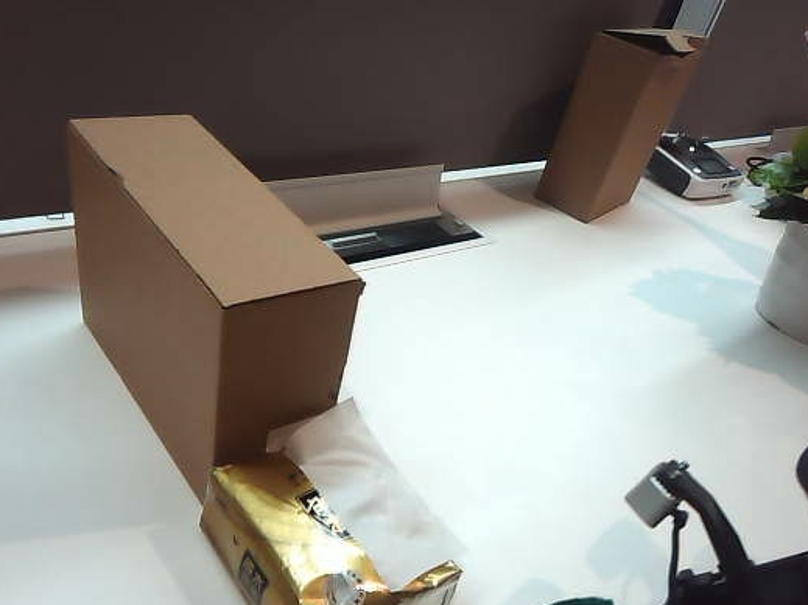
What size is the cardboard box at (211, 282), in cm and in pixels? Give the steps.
Actual size ≈ 25.4 cm
Opposite edges: (106, 118), (298, 418)
Size in the image = √((298 − 106)² + (418 − 118)²) = 356 px
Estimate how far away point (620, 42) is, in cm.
91.0
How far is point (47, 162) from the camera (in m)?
0.641
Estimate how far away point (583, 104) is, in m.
0.970
